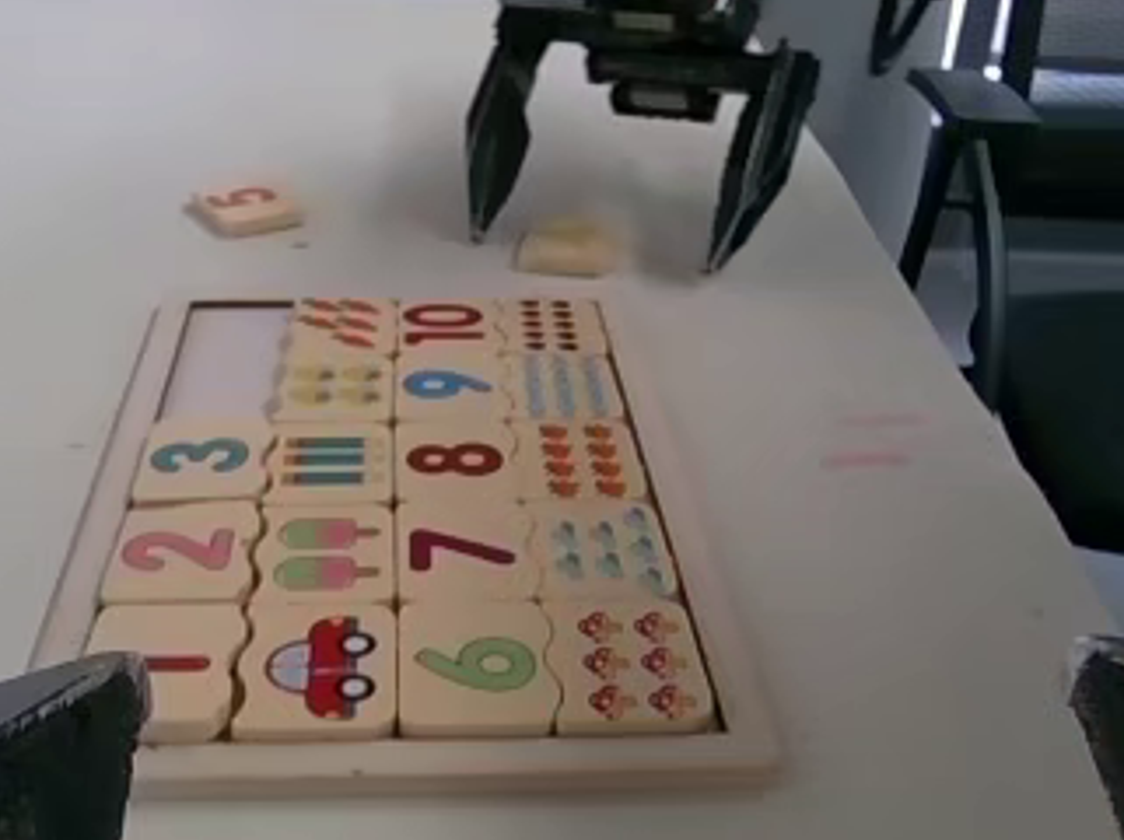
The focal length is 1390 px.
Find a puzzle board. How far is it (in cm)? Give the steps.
Position in the image: (393, 547)
Opposite edges: (72, 552), (702, 537)
Apparent span = sqrt((702 - 72)^2 + (552 - 537)^2) = 630 px
Real span: about 13.0 cm
Depth = focal length * real span / apparent span = 1390 * 13.0 / 630 = 28.7 cm
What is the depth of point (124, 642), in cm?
25.2
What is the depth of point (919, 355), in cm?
37.7
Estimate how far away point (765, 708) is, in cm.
24.8
